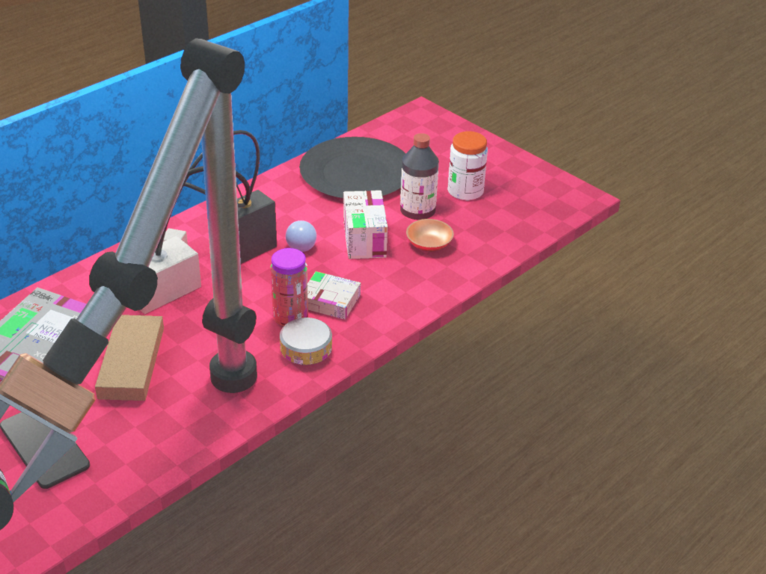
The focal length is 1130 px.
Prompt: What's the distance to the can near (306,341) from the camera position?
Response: 6.0 ft

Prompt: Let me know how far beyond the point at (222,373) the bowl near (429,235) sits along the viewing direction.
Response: 1.1 ft

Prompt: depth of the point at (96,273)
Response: 4.5 ft

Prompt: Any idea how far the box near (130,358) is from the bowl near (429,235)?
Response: 2.0 ft

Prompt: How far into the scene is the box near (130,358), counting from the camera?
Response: 5.9 ft

